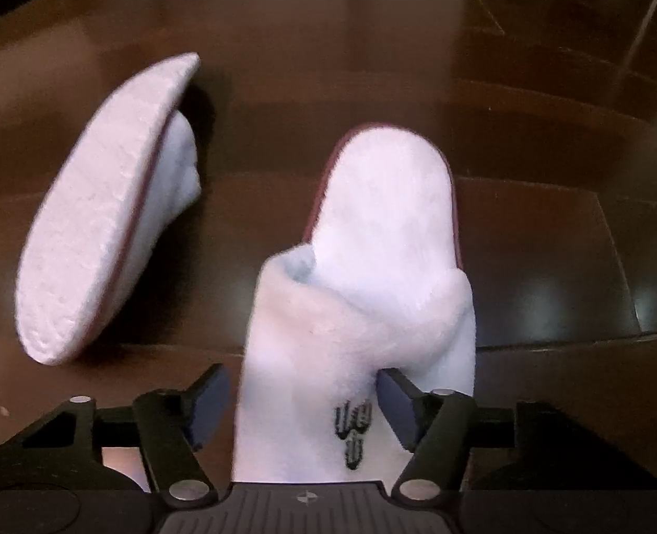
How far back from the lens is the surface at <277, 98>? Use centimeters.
29.9 centimeters
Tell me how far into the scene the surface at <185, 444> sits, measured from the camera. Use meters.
0.074 meters
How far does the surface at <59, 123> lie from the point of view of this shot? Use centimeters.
29.6 centimeters
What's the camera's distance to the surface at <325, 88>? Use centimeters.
30.7 centimeters
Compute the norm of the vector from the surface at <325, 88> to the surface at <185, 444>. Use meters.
0.300 meters
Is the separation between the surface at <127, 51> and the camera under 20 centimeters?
no
